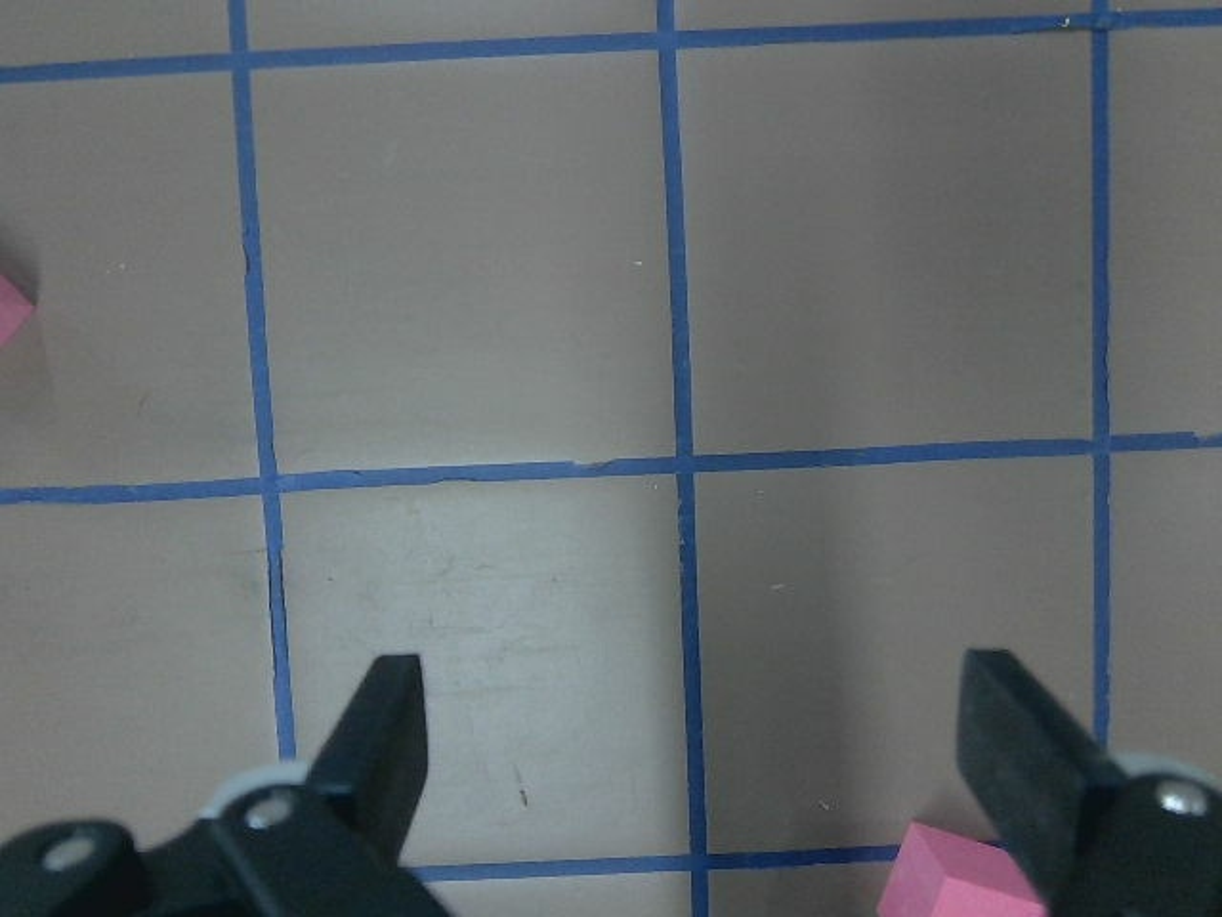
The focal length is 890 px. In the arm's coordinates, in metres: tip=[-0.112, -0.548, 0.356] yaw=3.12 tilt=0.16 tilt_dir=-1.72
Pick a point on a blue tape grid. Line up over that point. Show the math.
Blue tape grid: pixel (673, 39)
Going straight down, the gripper lands at: (648, 493)
Error right in the picture ≈ 0.016 m
Error up in the picture ≈ 0.252 m
Picture right, in the arm's axes = (cos(yaw), sin(yaw)) = (cos(3.12), sin(3.12)) = (-1.000, 0.022)
Picture up, in the arm's axes = (-sin(yaw), cos(yaw)) = (-0.022, -1.000)
Move = error right × picture right + error up × picture up = 0.016 × (-1.000, 0.022) + 0.252 × (-0.022, -1.000) = (-0.022, -0.252) m
New position = tip + move = (-0.112, -0.548) + (-0.022, -0.252) = (-0.134, -0.800) m
Length of the move = √((-0.022)² + (-0.252)²) = 0.253 m
Lined up before moving (within 0.02 m)? 0.253 ≥ 0.02, so no
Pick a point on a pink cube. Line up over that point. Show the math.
Pink cube: pixel (948, 874)
Going straight down, the gripper lands at: (648, 493)
Error right in the picture ≈ 0.155 m
Error up in the picture ≈ -0.199 m
Picture right, in the arm's axes = (cos(yaw), sin(yaw)) = (cos(3.12), sin(3.12)) = (-1.000, 0.022)
Picture up, in the arm's axes = (-sin(yaw), cos(yaw)) = (-0.022, -1.000)
Move = error right × picture right + error up × picture up = 0.155 × (-1.000, 0.022) + (-0.199) × (-0.022, -1.000) = (-0.151, 0.202) m
New position = tip + move = (-0.112, -0.548) + (-0.151, 0.202) = (-0.263, -0.346) m
Length of the move = √((-0.151)² + 0.202²) = 0.252 m
Lined up before moving (within 0.02 m)? 0.252 ≥ 0.02, so no
